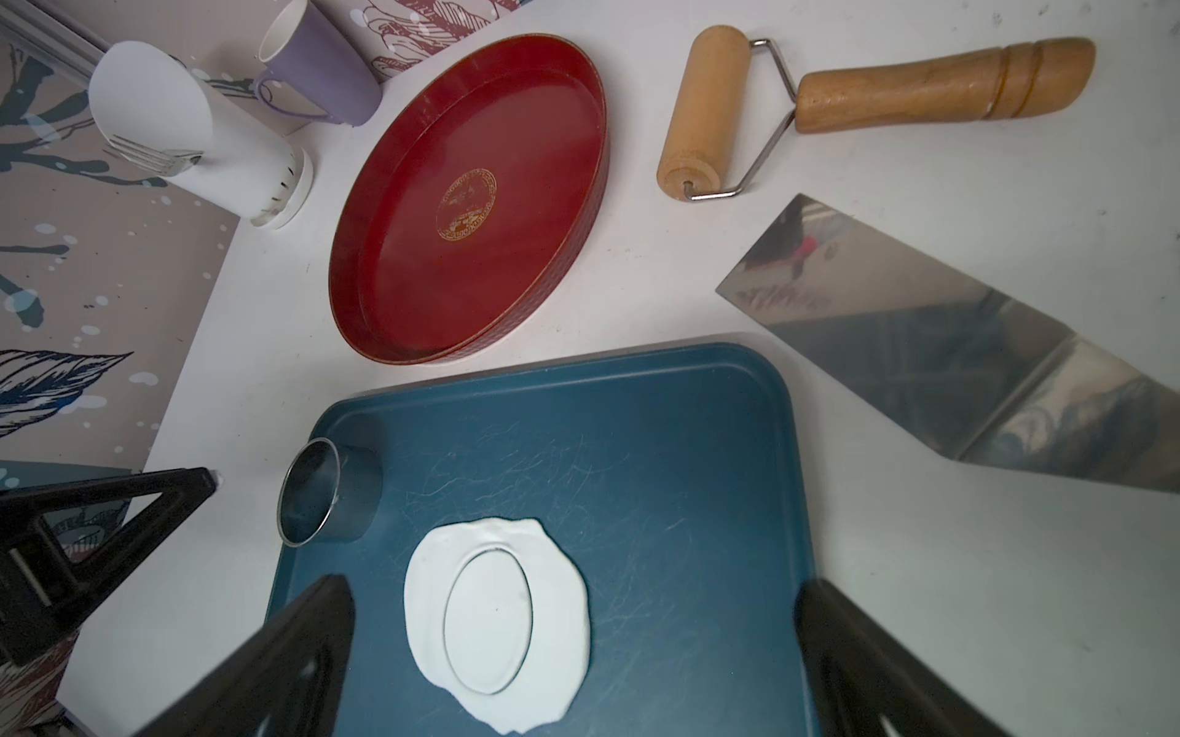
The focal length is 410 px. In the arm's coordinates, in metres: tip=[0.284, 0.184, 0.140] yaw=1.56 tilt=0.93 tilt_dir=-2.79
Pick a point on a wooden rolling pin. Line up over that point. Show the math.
Wooden rolling pin: pixel (1022, 80)
Where the gripper would land: (706, 572)
Offset right in the image ≈ 0.164 m
Offset up in the image ≈ 0.194 m
Image right, in the arm's axes = (cos(yaw), sin(yaw)) = (cos(1.56), sin(1.56)) = (0.011, 1.000)
Image up, in the arm's axes = (-sin(yaw), cos(yaw)) = (-1.000, 0.011)
Move = offset right * image right + offset up * image up = 0.164 * (0.011, 1.000) + 0.194 * (-1.000, 0.011) = (-0.192, 0.166) m
New position = tip + move = (0.284, 0.184) + (-0.192, 0.166) = (0.092, 0.350) m
Length of the move = sqrt((-0.192)^2 + 0.166^2) = 0.254 m
Lined up before the move (within 0.02 m)? 0.254 >= 0.02, so no
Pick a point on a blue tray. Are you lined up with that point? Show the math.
Blue tray: pixel (641, 449)
Where the gripper would land: (706, 572)
Offset right in the image ≈ -0.031 m
Offset up in the image ≈ 0.058 m
Image right, in the arm's axes = (cos(yaw), sin(yaw)) = (cos(1.56), sin(1.56)) = (0.011, 1.000)
Image up, in the arm's axes = (-sin(yaw), cos(yaw)) = (-1.000, 0.011)
Move = offset right * image right + offset up * image up = -0.031 * (0.011, 1.000) + 0.058 * (-1.000, 0.011) = (-0.058, -0.030) m
New position = tip + move = (0.284, 0.184) + (-0.058, -0.030) = (0.226, 0.154) m
Length of the move = sqrt((-0.058)^2 + (-0.030)^2) = 0.065 m
Lined up (within 0.02 m)? 0.065 >= 0.02, so no
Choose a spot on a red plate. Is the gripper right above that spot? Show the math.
Red plate: pixel (473, 203)
Where the gripper would land: (706, 572)
Offset right in the image ≈ -0.181 m
Offset up in the image ≈ 0.276 m
Image right, in the arm's axes = (cos(yaw), sin(yaw)) = (cos(1.56), sin(1.56)) = (0.011, 1.000)
Image up, in the arm's axes = (-sin(yaw), cos(yaw)) = (-1.000, 0.011)
Move = offset right * image right + offset up * image up = -0.181 * (0.011, 1.000) + 0.276 * (-1.000, 0.011) = (-0.278, -0.178) m
New position = tip + move = (0.284, 0.184) + (-0.278, -0.178) = (0.006, 0.006) m
Length of the move = sqrt((-0.278)^2 + (-0.178)^2) = 0.330 m
Lined up (within 0.02 m)? 0.330 >= 0.02, so no
